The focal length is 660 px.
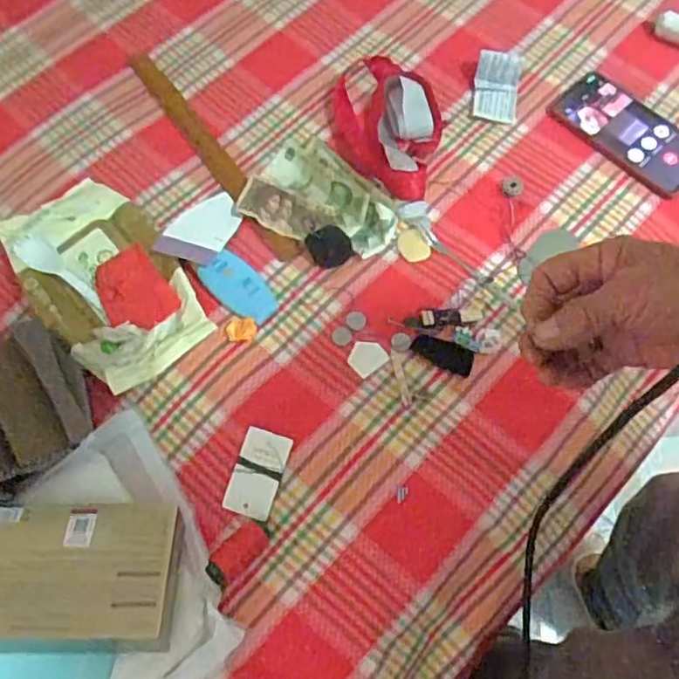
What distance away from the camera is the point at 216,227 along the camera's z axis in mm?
644

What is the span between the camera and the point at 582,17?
78.9cm

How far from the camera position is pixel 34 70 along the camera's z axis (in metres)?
0.761

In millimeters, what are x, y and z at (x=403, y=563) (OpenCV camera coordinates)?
(52, 181, 530)

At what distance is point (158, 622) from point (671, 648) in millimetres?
332

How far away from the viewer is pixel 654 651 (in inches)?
13.36

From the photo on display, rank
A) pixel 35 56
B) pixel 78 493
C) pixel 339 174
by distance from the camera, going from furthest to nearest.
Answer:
pixel 35 56
pixel 339 174
pixel 78 493

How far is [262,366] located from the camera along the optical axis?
60.5cm

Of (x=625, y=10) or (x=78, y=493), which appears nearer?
(x=78, y=493)

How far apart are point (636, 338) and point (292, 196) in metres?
0.390

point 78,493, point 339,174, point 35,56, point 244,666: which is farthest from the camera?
point 35,56

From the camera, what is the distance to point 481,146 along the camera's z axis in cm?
70.5

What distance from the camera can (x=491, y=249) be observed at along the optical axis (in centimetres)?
66.6

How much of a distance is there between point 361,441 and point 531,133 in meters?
0.386

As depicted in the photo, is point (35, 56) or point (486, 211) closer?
point (486, 211)

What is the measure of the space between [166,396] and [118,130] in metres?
0.317

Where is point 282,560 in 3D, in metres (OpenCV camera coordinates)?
(-0.046, 0.180, 0.533)

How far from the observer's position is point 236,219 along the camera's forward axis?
65.3 centimetres

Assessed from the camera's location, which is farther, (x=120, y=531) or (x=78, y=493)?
(x=78, y=493)

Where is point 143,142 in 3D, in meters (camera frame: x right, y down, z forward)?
(-0.210, -0.211, 0.704)

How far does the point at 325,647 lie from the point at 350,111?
537mm

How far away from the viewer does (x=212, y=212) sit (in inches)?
26.05

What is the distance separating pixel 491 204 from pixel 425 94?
5.74 inches
